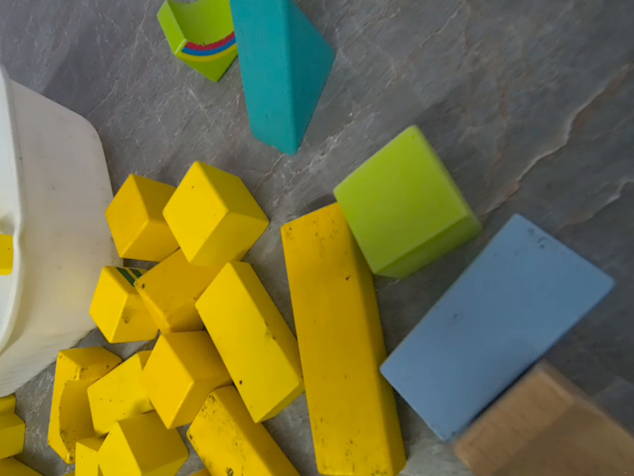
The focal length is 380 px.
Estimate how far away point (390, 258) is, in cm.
11.4
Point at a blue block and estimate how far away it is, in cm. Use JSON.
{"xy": [528, 289], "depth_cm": 10.5}
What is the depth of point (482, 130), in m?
0.126
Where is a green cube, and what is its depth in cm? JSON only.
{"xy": [410, 217], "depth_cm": 11.0}
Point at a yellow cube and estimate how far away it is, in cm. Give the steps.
Pixel: (212, 213)
Edge pixels: (175, 239), (248, 190)
Span in pixels = √((248 - 175)² + (239 - 190)²) = 88 px
Actual span ≈ 3.9 cm
Depth = focal length · actual span / span in pixels = 380 · 3.9 / 88 = 16.8 cm
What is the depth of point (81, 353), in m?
0.242
